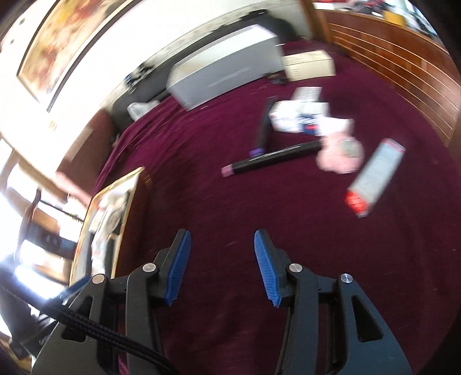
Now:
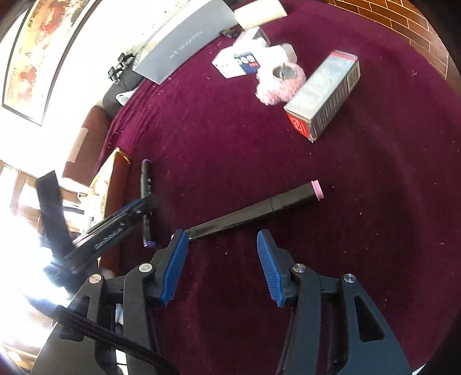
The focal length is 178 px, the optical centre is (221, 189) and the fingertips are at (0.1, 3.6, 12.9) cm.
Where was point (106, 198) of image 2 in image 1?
[119, 218]
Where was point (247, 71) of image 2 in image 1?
[300, 130]
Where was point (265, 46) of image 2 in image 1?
[328, 113]
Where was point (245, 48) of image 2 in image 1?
[307, 108]
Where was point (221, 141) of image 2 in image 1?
[277, 198]
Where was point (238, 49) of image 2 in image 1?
[300, 107]
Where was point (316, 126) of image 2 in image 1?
[371, 205]
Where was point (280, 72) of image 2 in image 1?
[344, 146]
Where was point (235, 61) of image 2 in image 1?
[296, 118]
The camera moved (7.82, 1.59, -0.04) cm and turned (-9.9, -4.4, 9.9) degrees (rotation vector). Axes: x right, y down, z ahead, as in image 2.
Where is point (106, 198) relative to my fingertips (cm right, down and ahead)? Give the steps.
In image 1: (119, 218)
Lens distortion: too large to triangulate
Estimated depth ≈ 27.6 cm
Right of the camera ≈ -21.0 cm
Down from the camera ≈ 1.7 cm
From the fingertips = (right, down, depth) - fingertips = (-21.0, 1.7, 27.6) - (0.1, 3.6, 12.9) = (-21.1, -1.9, 14.7) cm
Would the fingertips close on that exact spot? no
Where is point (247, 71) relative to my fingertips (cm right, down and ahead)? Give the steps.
In image 1: (300, 130)
Lens distortion: too large to triangulate
Estimated depth ≈ 19.5 cm
Right of the camera ≈ 3.4 cm
Down from the camera ≈ -15.5 cm
From the fingertips = (right, down, depth) - fingertips = (3.4, -15.5, 19.5) - (0.1, 3.6, 12.9) = (3.3, -19.1, 6.6) cm
Would the fingertips close on that exact spot? no
